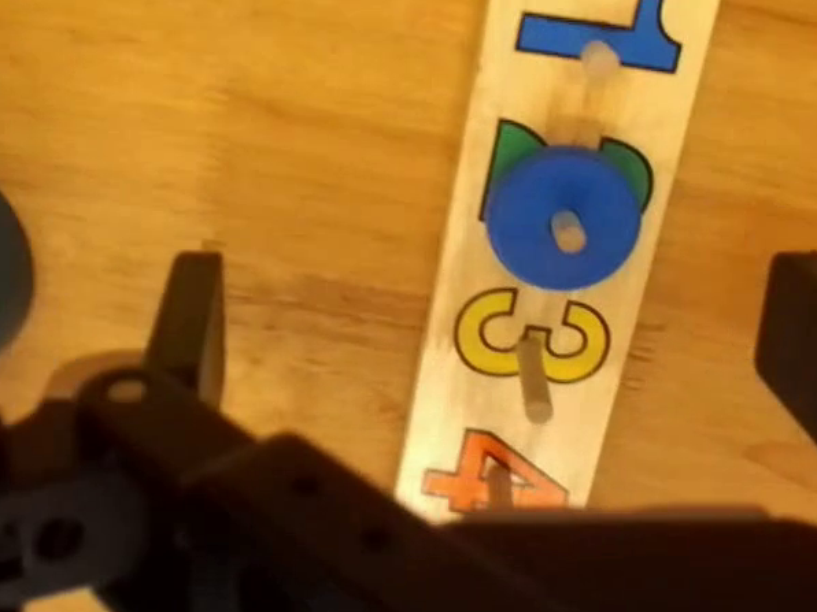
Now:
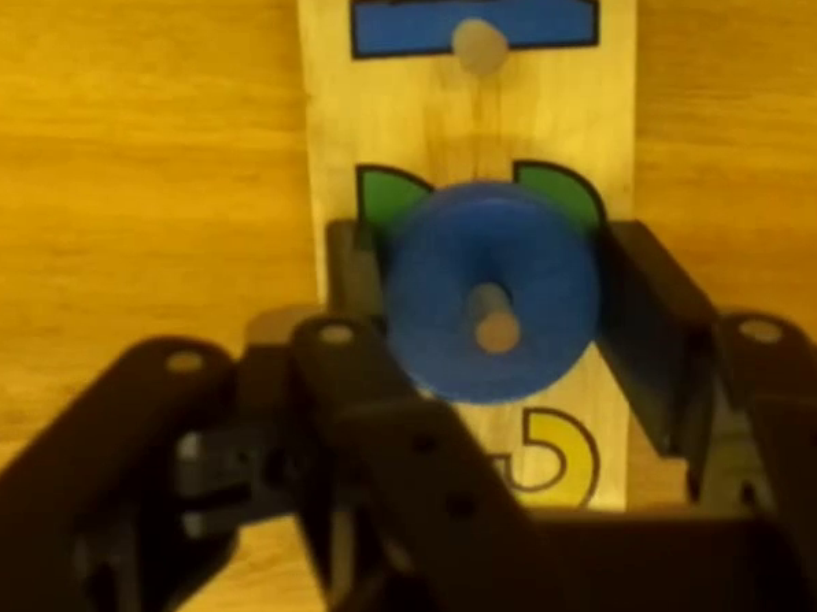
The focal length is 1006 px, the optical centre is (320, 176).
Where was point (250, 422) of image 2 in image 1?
on the gripper
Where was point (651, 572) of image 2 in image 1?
on the gripper
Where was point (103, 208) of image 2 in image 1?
[357, 163]
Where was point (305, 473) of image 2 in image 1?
on the gripper
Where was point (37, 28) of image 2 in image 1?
[341, 40]
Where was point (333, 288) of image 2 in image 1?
on the gripper
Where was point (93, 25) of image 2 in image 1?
[378, 44]
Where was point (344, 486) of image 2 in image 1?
on the gripper
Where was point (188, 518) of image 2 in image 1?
on the gripper
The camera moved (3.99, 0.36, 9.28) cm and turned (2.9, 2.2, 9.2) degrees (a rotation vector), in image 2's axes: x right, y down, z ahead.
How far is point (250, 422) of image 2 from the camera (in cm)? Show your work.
Same point in image 1: it moves with the camera, so can't triangulate
Depth by eye ~ 11.6 cm
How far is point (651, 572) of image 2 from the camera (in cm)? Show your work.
Same point in image 1: it moves with the camera, so can't triangulate
Depth by eye ~ 8.8 cm
